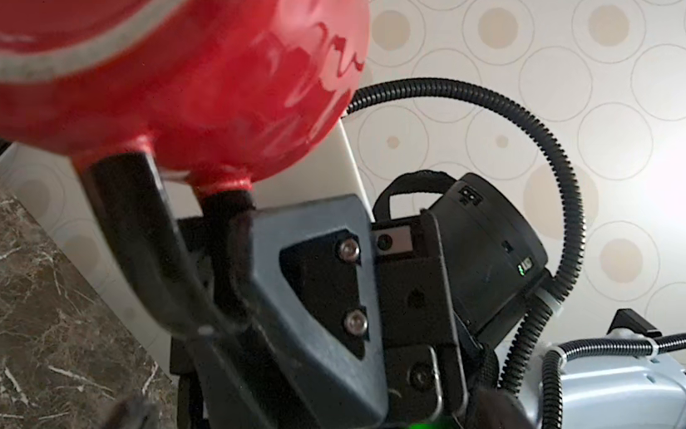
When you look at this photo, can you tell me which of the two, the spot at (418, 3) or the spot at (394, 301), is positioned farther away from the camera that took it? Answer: the spot at (418, 3)
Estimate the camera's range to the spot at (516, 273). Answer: 281 mm
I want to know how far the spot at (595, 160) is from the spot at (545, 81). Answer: 126 mm
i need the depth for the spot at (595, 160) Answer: 826 mm
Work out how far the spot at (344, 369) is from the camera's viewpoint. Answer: 165 mm
